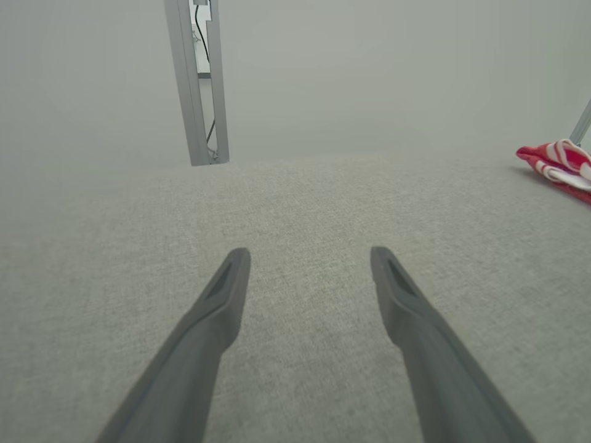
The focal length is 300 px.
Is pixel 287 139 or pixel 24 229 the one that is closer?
pixel 24 229

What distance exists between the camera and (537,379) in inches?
4.12

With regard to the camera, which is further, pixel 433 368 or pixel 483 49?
pixel 483 49

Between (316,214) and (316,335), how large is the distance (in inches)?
3.71

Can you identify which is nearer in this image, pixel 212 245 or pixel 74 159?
pixel 212 245

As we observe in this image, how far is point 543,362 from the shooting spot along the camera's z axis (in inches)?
4.33

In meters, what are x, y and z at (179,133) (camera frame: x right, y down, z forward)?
(-0.193, -0.146, 0.522)

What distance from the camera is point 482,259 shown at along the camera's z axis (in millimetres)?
162

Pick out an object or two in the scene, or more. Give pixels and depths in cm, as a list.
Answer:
- grey frame post [187,80]: 48.5 cm

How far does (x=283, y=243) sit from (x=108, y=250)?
9.3 cm

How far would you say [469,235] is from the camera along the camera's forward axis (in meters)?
0.182

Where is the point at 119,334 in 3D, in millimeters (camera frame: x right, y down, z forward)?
(-70, 45, 120)

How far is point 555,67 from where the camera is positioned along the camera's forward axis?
66.3 centimetres

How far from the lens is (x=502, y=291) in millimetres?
142

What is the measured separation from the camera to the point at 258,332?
122 mm

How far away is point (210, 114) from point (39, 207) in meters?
0.365

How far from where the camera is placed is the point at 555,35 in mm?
620

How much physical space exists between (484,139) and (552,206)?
61.0 centimetres
